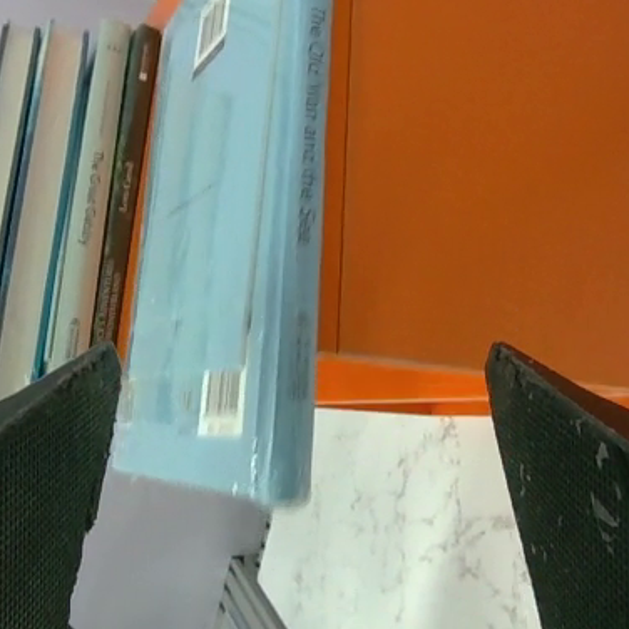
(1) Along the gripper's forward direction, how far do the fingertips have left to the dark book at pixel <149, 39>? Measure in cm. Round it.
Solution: 27 cm.
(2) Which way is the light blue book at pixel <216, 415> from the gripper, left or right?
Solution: Left.
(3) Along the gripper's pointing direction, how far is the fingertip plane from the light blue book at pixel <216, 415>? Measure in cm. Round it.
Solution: 1 cm.
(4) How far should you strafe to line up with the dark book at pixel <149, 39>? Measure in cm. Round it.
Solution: Left: 9 cm.
